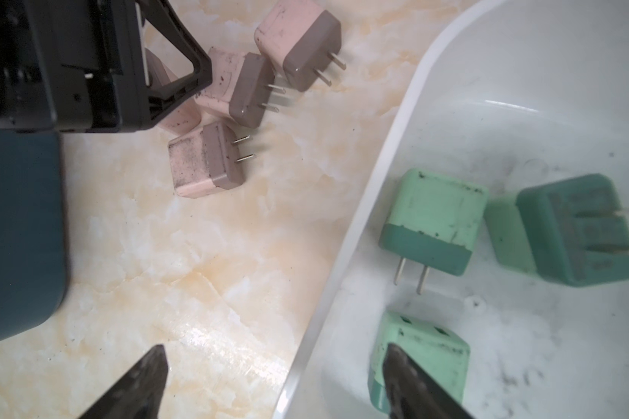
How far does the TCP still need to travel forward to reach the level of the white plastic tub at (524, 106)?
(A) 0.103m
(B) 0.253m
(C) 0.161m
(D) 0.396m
(A) 0.103m
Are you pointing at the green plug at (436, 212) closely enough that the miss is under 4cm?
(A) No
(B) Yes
(A) No
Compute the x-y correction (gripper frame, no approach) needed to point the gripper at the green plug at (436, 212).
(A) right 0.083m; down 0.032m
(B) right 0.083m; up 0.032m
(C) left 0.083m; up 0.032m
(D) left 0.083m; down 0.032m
(B) right 0.083m; up 0.032m
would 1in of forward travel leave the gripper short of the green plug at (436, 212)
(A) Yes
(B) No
(A) Yes
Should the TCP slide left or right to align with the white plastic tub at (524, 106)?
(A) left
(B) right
(B) right
